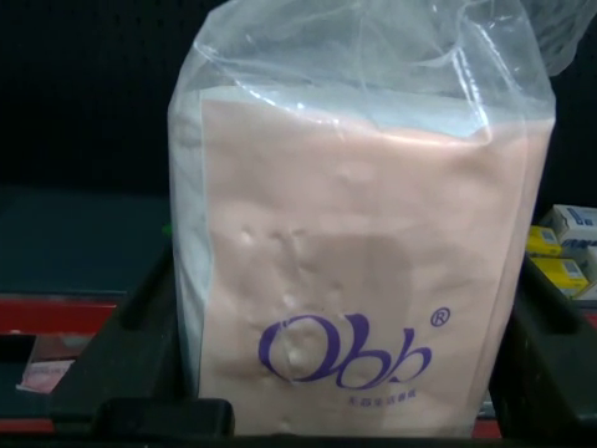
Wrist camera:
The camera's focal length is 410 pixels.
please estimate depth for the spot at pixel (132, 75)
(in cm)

About 40.2 cm.

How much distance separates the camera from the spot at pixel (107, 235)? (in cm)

About 44.0 cm.

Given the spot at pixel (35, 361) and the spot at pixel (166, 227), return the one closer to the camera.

The spot at pixel (166, 227).

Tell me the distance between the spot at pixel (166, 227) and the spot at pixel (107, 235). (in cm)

About 6.1 cm.

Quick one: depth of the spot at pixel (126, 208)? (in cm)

About 46.5 cm.

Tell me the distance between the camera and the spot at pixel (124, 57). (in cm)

About 39.2 cm.

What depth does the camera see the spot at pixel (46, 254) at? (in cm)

About 41.8 cm.

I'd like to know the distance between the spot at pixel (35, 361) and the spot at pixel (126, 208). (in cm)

About 43.8 cm.

